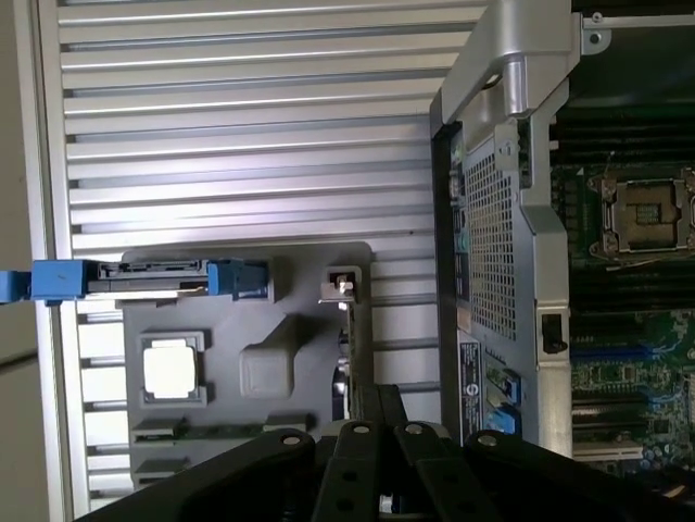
In this picture, how far from the camera is point x=565, y=181? 13.9 in
What's the z-distance of point x=301, y=61 from the camera? 14.7 in
Depth of point x=521, y=197 from the viewer? 8.8 in
How far apart are point x=521, y=197 and point x=116, y=151 in real space, point to point? 13.3 in
From the viewpoint of this shot, is point x=478, y=148 under 6.8 in away? Reply YES or NO. NO
